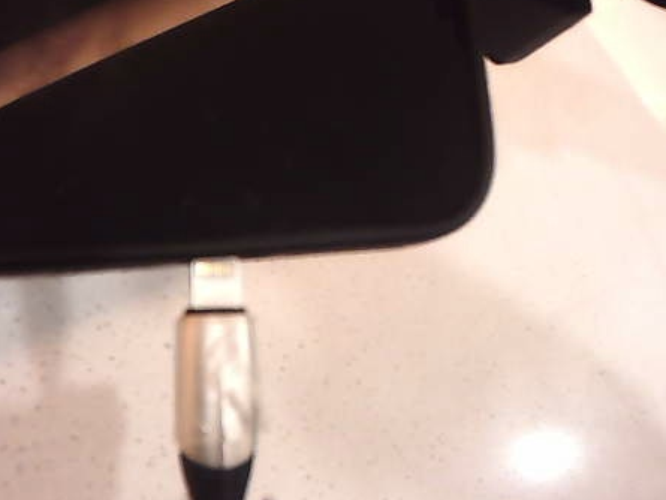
### What's the range from the camera to the spot at pixel (611, 38)?
A. 279 mm
B. 557 mm
B.

### So how far is the spot at pixel (33, 157) from the spot at pixel (183, 493)?
A. 187 mm
B. 72 mm
C. 116 mm
C.

### From the camera's point of view, which is nearer: the spot at pixel (183, 493) or the spot at pixel (33, 157)?
A. the spot at pixel (33, 157)
B. the spot at pixel (183, 493)
A.

### I'm wondering how far the spot at pixel (611, 38) is from the spot at pixel (241, 108).
A. 549 mm
B. 961 mm
A.

### Checking: how far is the spot at pixel (481, 232) from the spot at pixel (237, 66)?
A. 233 mm
B. 733 mm
C. 342 mm
D. 500 mm
A.

### Quick one: depth of the spot at pixel (497, 56)?
A. 144 mm
B. 219 mm
A.

### What depth would a depth sensor at the camera report for the spot at pixel (241, 108)?
A. 357 mm
B. 740 mm
C. 83 mm
D. 172 mm
C.

